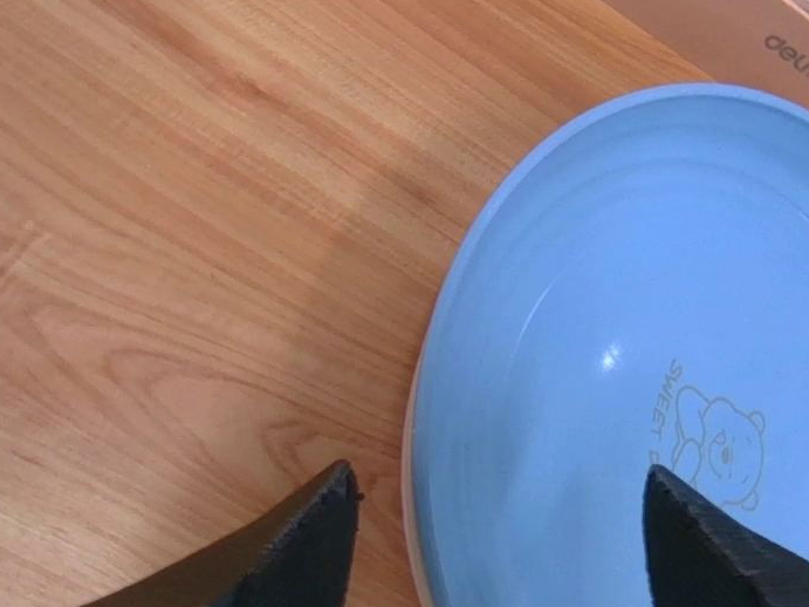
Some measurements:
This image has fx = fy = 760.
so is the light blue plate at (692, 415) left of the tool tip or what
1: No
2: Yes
1
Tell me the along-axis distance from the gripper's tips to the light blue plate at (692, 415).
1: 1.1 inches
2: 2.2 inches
2
